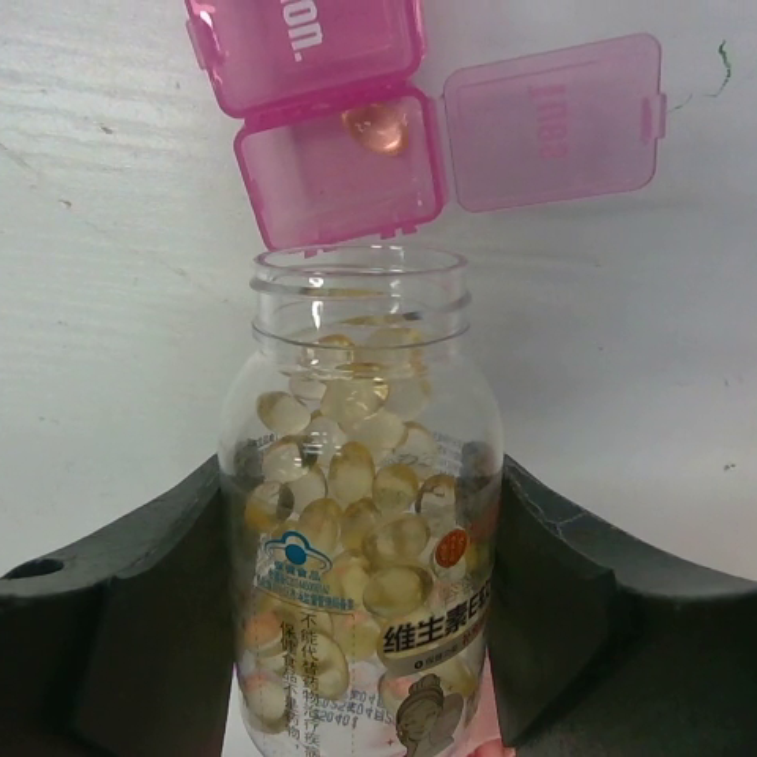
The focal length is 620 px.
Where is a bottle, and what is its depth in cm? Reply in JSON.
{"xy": [361, 445], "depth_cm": 9.7}
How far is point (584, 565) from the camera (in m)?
0.075
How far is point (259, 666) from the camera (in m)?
0.106
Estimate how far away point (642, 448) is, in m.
0.195
